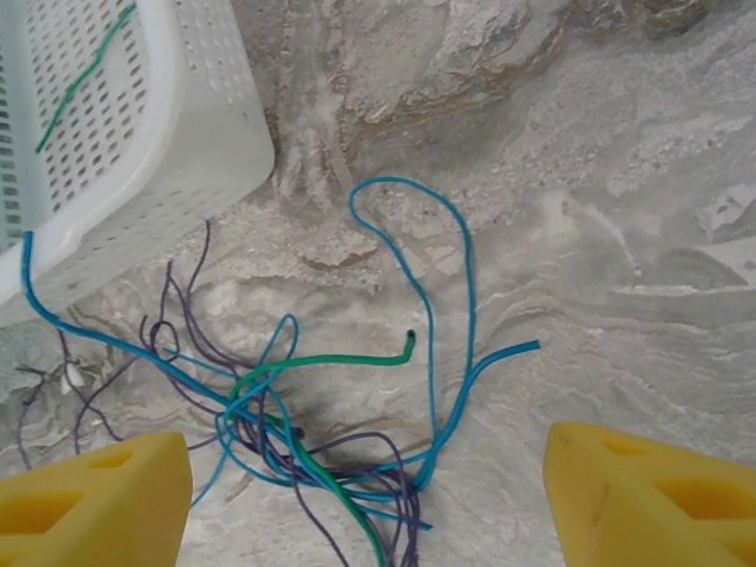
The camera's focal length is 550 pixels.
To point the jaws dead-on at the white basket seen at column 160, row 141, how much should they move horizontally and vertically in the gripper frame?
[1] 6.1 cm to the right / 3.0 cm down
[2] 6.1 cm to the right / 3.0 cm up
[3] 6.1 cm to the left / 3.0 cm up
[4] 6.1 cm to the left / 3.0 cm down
[3]

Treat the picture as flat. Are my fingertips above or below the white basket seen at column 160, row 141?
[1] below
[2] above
[1]

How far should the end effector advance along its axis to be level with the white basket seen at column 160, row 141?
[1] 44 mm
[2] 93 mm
[2]

